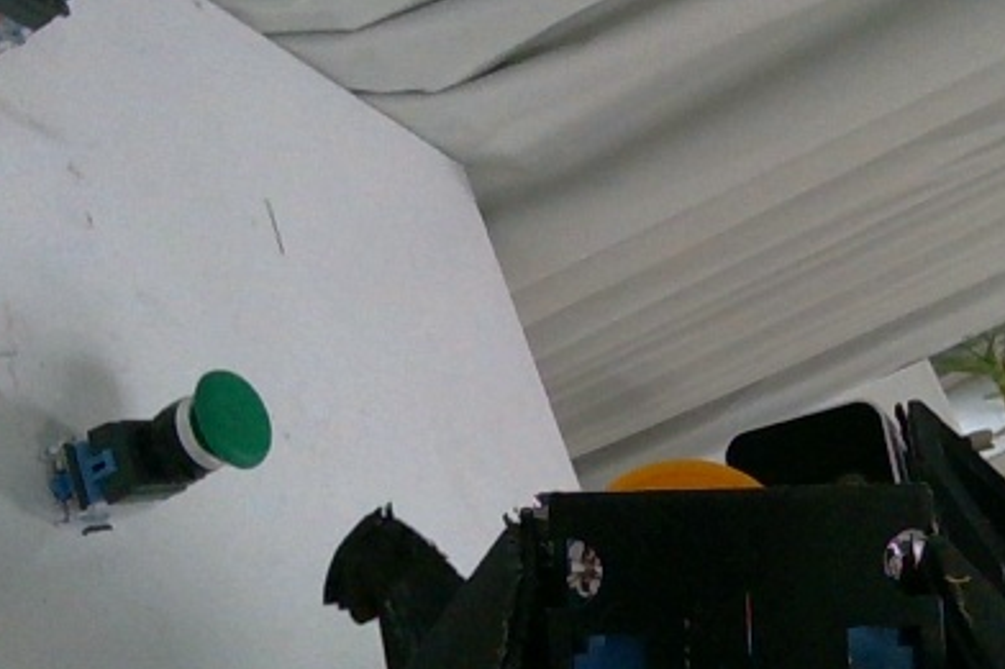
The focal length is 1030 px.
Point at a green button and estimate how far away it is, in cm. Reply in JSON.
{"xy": [229, 413], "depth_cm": 37.2}
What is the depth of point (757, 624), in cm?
8.2
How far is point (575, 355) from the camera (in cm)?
132.5
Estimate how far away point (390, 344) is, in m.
0.677
